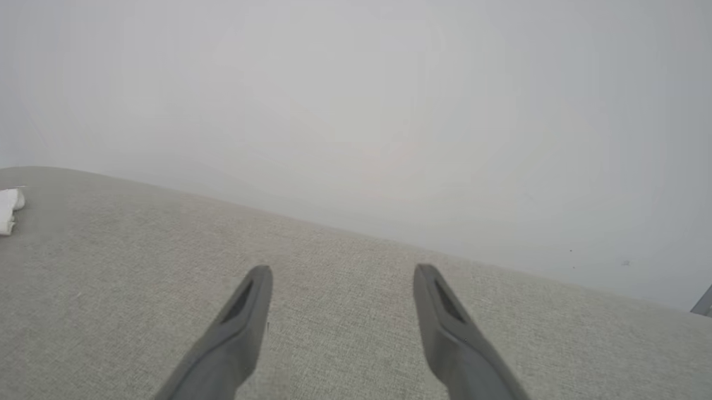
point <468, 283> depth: 305mm.
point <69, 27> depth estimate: 492mm.
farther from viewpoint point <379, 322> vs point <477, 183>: Point <477, 183>.
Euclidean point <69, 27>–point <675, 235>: 878mm.
